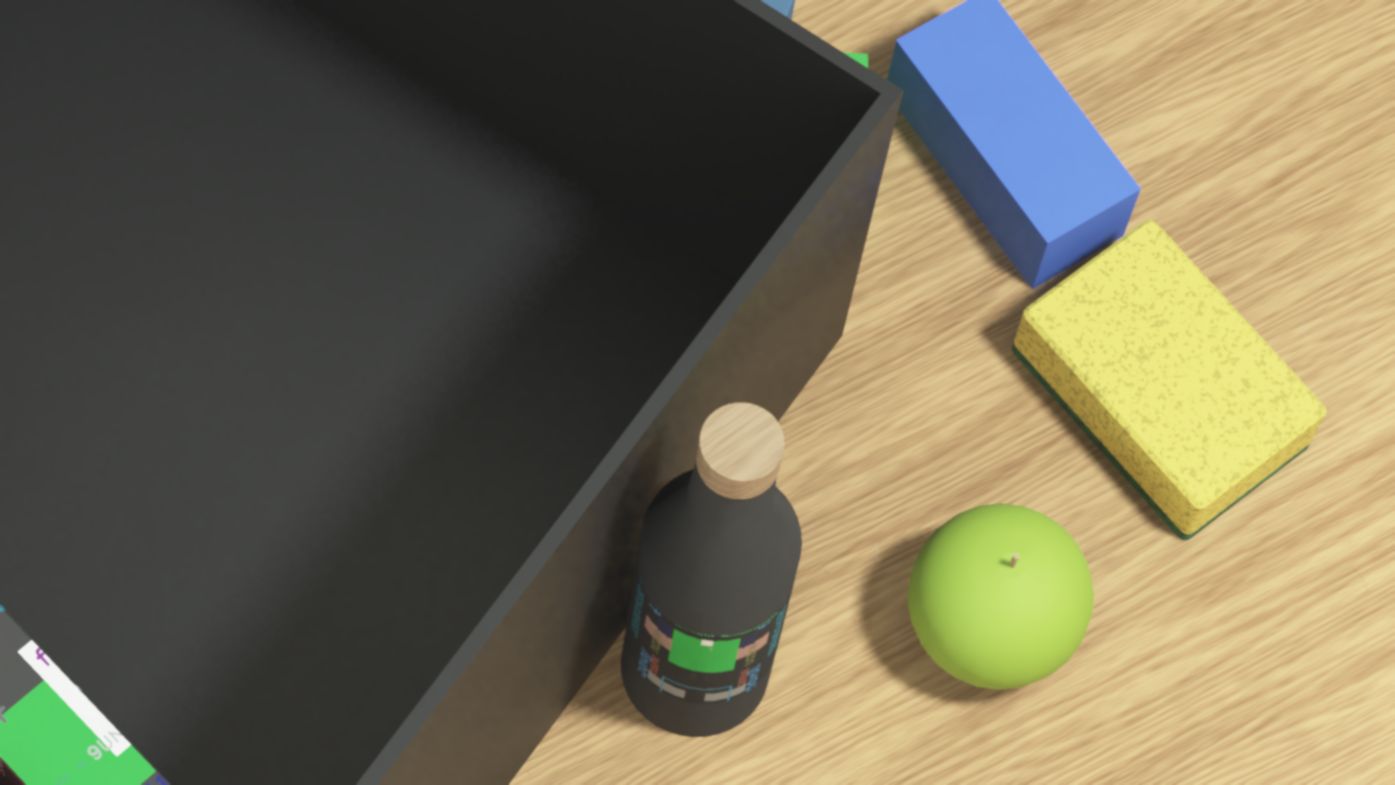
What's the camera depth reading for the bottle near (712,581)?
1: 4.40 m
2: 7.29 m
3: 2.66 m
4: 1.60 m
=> 4
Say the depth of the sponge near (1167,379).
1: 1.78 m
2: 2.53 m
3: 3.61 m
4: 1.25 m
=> 1
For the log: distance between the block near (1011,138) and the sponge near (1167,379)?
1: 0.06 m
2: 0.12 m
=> 2
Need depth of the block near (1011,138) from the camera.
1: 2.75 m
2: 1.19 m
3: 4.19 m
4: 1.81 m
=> 4
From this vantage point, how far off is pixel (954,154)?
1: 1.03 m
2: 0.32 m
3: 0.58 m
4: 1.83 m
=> 4
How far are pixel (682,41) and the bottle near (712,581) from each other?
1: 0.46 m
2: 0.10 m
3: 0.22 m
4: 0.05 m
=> 3
